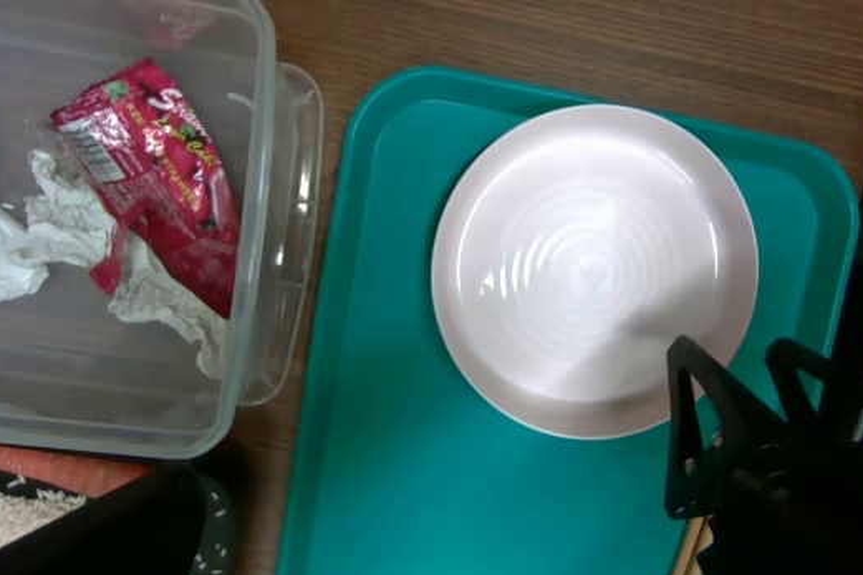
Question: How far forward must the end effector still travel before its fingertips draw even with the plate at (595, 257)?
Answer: ~22.4 cm.

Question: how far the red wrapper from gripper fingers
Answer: ~27.0 cm.

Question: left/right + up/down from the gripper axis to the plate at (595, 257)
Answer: 7.8 cm right; 4.4 cm down.

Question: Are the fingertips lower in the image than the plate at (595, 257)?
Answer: Yes.

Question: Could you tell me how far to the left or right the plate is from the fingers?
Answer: 7.8 cm right.

